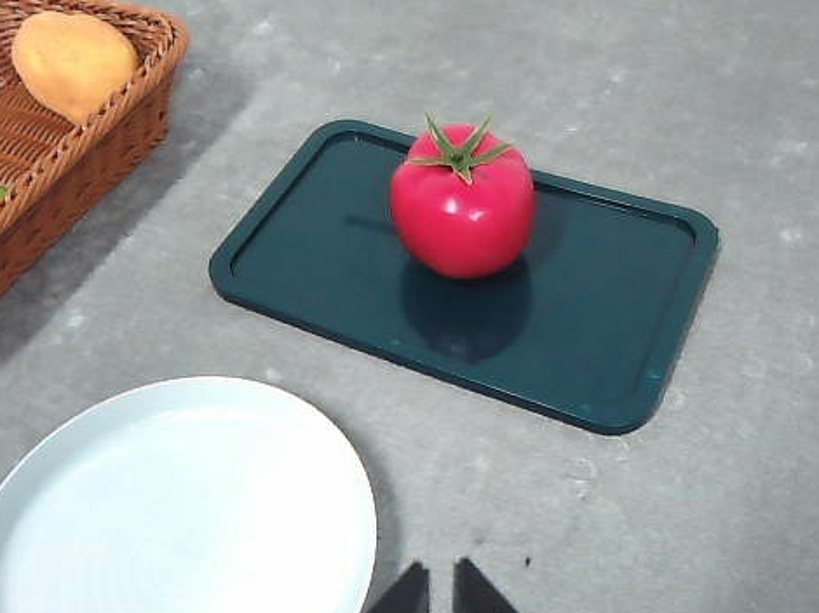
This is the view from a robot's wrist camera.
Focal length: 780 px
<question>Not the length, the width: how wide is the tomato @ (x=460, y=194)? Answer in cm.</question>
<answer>Looks like 7.5 cm.</answer>
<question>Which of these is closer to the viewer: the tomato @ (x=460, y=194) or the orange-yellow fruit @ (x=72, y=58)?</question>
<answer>the tomato</answer>
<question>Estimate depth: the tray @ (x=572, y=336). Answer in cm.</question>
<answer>Roughly 42.2 cm.</answer>
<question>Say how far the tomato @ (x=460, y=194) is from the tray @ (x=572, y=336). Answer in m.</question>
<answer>roughly 0.096 m</answer>
